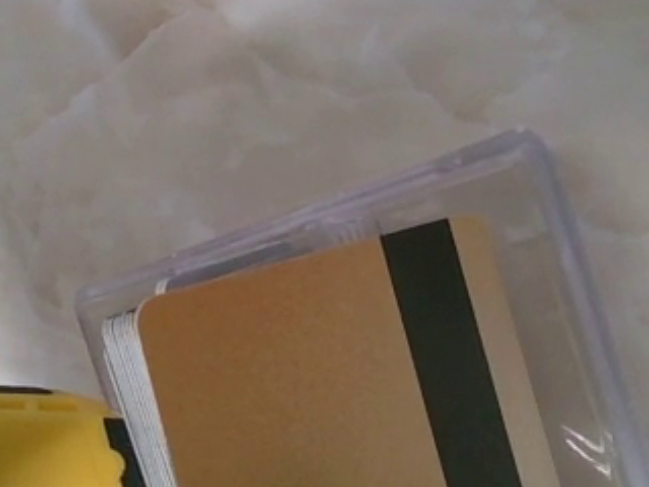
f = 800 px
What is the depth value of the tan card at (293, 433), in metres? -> 0.092 metres
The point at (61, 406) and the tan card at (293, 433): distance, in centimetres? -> 12.1 centimetres
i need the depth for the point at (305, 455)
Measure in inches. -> 3.7 inches
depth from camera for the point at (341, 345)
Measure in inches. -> 3.9 inches
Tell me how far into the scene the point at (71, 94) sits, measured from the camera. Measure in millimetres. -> 204 millimetres
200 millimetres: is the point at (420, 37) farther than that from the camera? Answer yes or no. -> no
